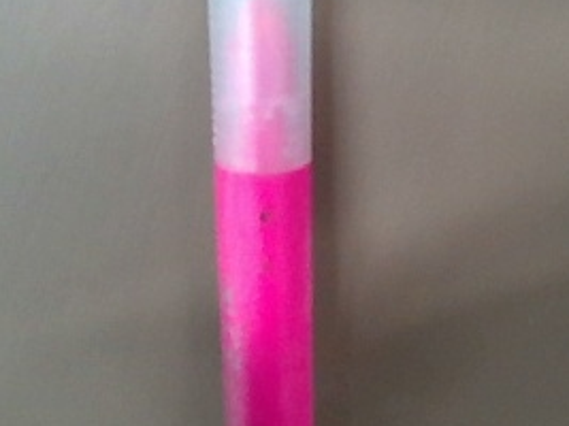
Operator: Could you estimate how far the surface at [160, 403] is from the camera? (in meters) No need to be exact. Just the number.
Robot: 0.17
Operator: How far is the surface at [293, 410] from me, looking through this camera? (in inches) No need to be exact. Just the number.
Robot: 5
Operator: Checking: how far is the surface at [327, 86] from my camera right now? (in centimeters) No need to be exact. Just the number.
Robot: 13
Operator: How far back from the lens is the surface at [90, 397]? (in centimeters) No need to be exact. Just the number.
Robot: 17
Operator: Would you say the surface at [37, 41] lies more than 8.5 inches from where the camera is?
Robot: nope
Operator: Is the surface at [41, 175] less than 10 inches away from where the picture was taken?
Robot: yep
